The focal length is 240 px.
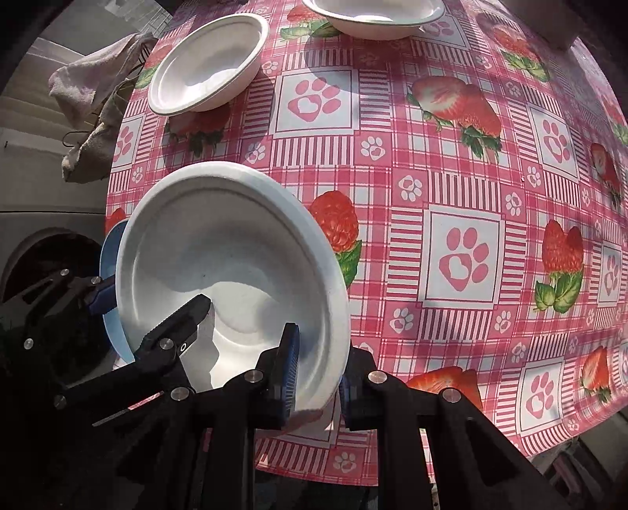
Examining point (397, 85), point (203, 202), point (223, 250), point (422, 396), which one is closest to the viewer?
point (422, 396)

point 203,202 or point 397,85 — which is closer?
point 203,202

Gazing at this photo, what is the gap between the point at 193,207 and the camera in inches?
4.20

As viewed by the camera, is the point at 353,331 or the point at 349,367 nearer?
the point at 349,367

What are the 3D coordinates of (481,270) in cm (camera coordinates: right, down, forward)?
(12.8, 0.2, 15.7)

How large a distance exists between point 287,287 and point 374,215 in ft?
0.279

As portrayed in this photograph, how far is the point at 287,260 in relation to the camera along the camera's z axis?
12.1 cm

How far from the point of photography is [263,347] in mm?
135

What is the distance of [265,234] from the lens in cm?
11.9

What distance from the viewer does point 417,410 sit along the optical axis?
62 millimetres

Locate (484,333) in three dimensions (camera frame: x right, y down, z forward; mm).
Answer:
(138, 54, 159)

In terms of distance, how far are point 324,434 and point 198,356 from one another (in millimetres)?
119

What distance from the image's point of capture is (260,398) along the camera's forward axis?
0.066 meters

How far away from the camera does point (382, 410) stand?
2.38 inches

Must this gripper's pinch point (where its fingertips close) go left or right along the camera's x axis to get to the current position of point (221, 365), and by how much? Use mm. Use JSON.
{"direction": "left", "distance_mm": 60}

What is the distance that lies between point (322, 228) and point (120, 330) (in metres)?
0.229

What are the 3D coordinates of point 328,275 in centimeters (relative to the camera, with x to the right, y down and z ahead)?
(0.4, 0.3, 7.8)

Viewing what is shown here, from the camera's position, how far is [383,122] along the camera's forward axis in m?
0.159

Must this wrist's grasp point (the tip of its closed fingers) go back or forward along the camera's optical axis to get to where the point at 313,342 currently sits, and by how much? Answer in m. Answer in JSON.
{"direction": "back", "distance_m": 0.025}

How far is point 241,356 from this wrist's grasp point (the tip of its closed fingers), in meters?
0.049

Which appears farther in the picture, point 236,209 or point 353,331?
point 353,331

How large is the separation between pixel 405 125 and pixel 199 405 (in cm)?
21.1

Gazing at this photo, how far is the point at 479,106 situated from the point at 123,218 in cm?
38.0

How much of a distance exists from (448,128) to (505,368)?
8.38 inches

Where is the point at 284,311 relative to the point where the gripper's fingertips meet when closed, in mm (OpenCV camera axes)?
(-18, -13, 0)

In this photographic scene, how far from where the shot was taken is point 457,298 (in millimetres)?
162

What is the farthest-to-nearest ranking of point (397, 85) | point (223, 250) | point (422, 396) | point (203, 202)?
1. point (397, 85)
2. point (223, 250)
3. point (203, 202)
4. point (422, 396)
